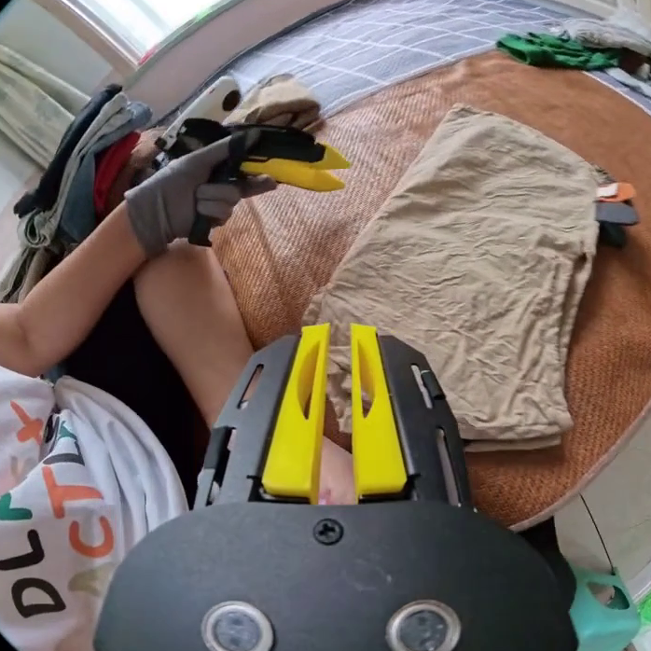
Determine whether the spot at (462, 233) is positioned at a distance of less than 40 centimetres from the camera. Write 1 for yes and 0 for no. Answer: 1
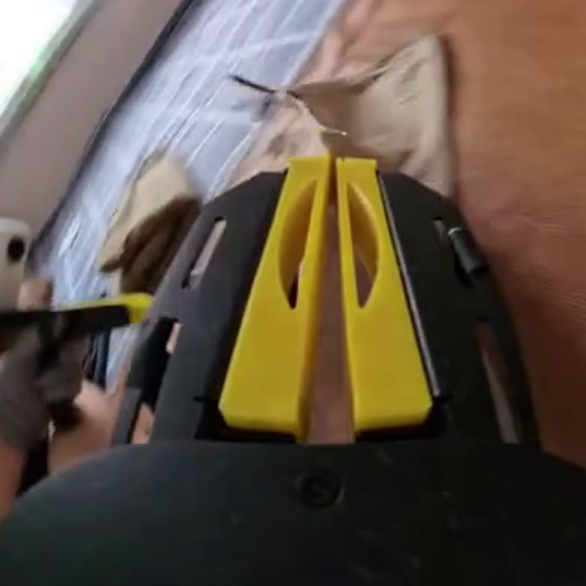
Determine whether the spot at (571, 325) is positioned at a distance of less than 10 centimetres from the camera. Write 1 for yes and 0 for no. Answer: 0
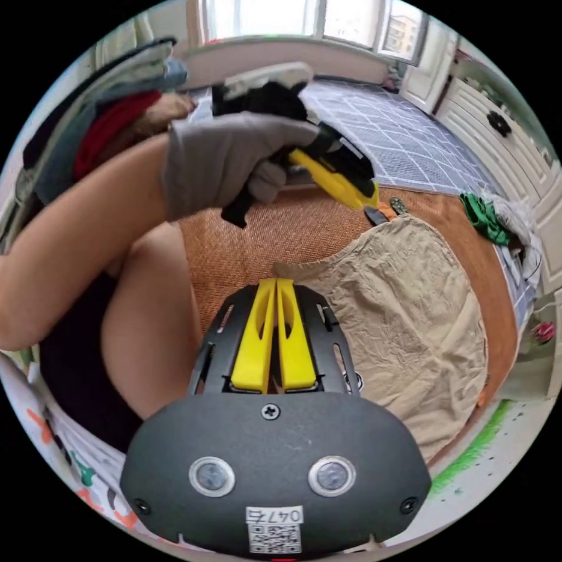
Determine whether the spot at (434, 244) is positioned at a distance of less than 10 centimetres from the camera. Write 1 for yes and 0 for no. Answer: 0
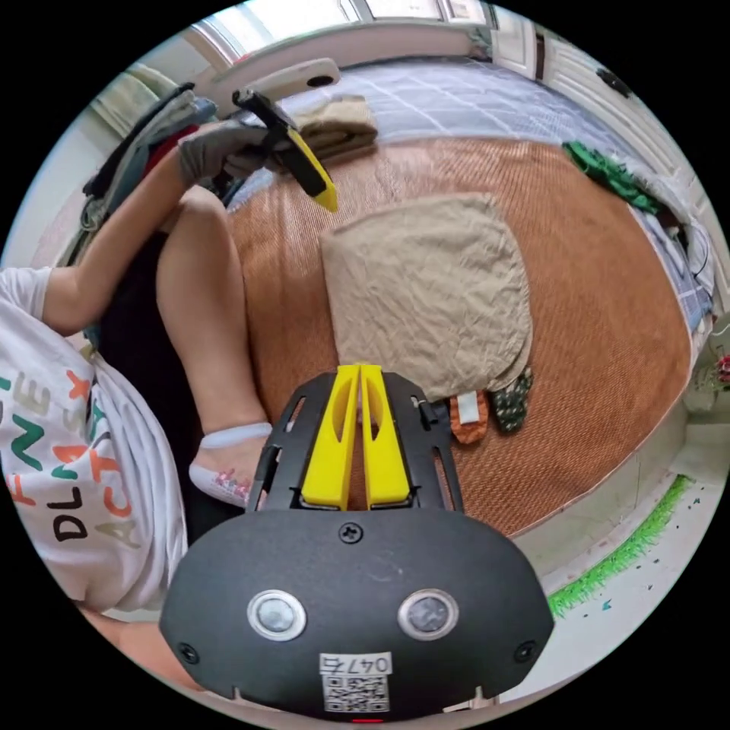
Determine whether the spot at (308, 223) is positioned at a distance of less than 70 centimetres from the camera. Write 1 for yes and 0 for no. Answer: 1
